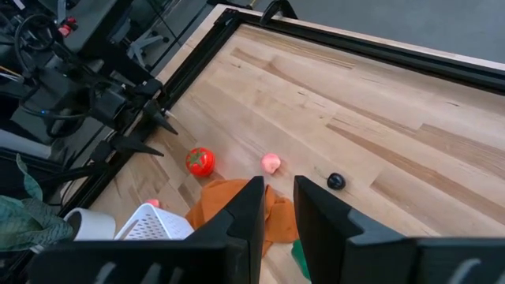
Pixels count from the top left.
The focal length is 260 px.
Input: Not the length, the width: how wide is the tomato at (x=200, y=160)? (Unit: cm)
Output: Approximately 5.4 centimetres
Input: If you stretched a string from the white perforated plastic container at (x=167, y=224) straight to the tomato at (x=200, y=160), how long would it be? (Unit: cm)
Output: Approximately 13.1 centimetres
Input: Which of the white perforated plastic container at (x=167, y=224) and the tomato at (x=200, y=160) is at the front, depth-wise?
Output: The white perforated plastic container
